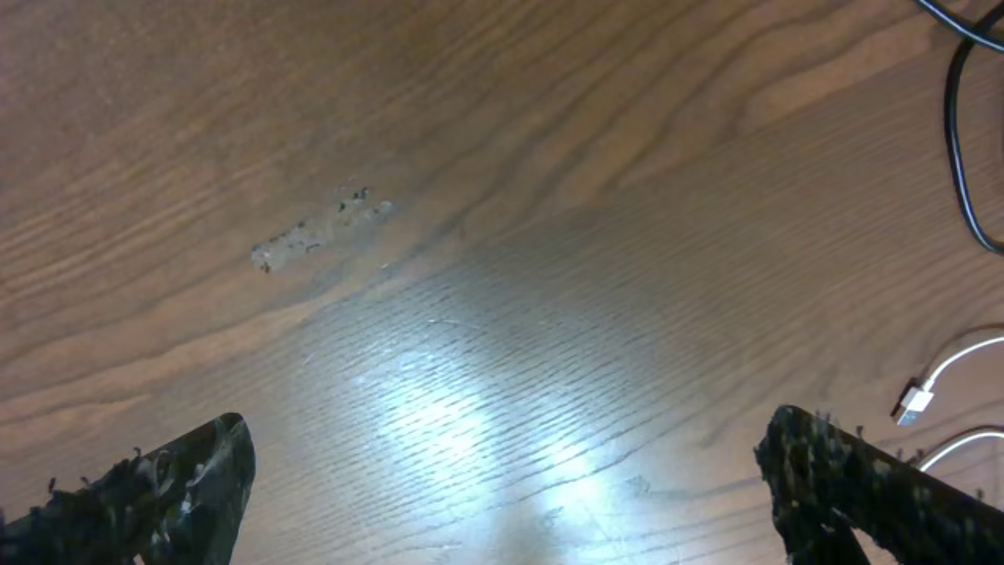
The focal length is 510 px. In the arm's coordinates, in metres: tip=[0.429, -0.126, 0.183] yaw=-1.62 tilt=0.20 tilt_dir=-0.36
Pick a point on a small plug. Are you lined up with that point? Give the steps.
Small plug: at (912, 404)
Going straight down, the gripper lands at: (476, 262)
Offset right in the image ≈ 0.270 m
Offset up in the image ≈ -0.091 m
Image right, in the arm's axes = (cos(yaw), sin(yaw)) = (cos(-1.62), sin(-1.62)) = (-0.049, -0.999)
Image up, in the arm's axes = (-sin(yaw), cos(yaw)) = (0.999, -0.049)
Move = offset right × image right + offset up × image up = 0.270 × (-0.049, -0.999) + (-0.091) × (0.999, -0.049) = (-0.104, -0.265) m
New position = tip + move = (0.429, -0.126) + (-0.104, -0.265) = (0.325, -0.391) m
Length of the move = √((-0.104)² + (-0.265)²) = 0.285 m
Lined up (within 0.02 m)? 0.285 ≥ 0.02, so no
